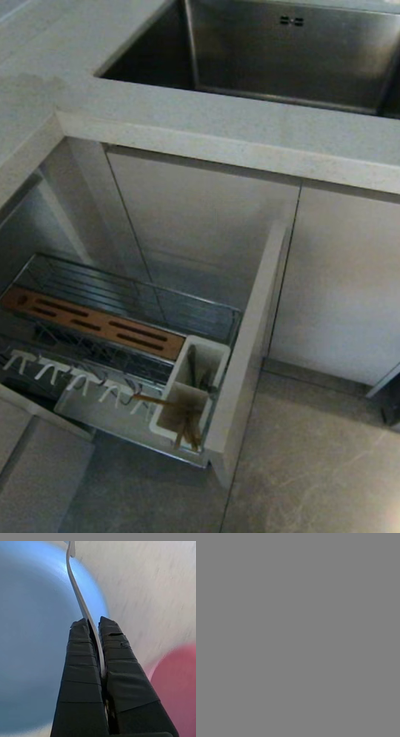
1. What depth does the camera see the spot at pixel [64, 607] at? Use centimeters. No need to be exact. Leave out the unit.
25
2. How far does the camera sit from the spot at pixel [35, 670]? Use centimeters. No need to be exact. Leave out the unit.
23
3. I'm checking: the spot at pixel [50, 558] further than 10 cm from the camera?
Yes
